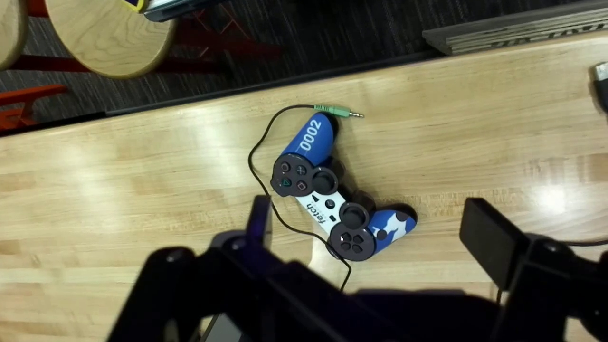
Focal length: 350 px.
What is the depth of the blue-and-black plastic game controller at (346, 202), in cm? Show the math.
Actual size ≈ 13.9 cm
Edges: (292, 139), (385, 247)
Apparent size = sqrt((385 - 292)^2 + (247 - 139)^2) = 143 px
Distance from the camera = focal length * actual size / apparent size = 350 * 13.9 / 143 = 34.0 cm
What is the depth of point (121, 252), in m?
0.504
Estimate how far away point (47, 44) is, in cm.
152.1
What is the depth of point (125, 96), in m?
1.512
